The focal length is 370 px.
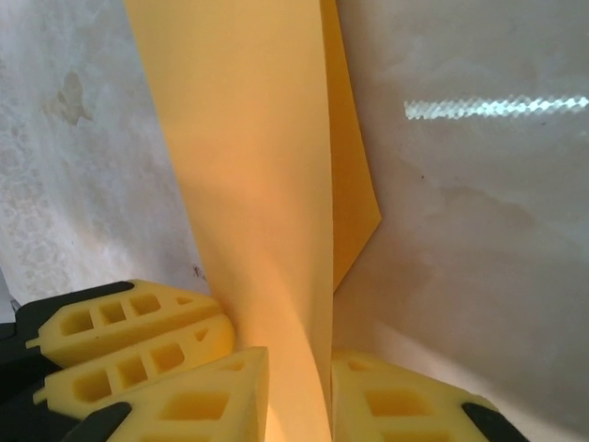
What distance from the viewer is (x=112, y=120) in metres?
0.174

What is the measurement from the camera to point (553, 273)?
7.0 cm

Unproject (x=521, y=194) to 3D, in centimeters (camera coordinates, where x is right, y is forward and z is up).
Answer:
(4.3, 7.0, 0.5)

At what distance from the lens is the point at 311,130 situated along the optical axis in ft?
0.310

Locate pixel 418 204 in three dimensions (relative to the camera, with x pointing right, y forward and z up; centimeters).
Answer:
(2.8, 8.4, 0.4)

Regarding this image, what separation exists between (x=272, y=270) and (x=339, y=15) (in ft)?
0.250

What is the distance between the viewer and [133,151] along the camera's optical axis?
0.168m

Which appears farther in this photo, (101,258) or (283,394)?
(101,258)

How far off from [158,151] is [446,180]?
0.118 meters

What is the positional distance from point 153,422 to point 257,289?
74mm

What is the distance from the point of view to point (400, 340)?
9.8 cm

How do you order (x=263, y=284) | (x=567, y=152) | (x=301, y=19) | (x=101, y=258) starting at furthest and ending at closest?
(x=101, y=258) → (x=263, y=284) → (x=301, y=19) → (x=567, y=152)

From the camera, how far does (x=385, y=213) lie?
90mm

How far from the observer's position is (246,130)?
0.111 meters

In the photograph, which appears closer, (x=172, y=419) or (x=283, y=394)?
(x=172, y=419)

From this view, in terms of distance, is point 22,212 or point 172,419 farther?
point 22,212

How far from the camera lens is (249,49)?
0.101 m

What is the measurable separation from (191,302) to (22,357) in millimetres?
55

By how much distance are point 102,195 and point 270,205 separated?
14.0 cm

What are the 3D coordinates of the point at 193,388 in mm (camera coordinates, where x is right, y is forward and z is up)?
(-19, 70, -32)

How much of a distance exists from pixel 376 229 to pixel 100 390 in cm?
9.7

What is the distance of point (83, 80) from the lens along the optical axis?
18.2 centimetres

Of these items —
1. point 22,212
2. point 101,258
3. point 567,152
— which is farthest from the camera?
point 22,212
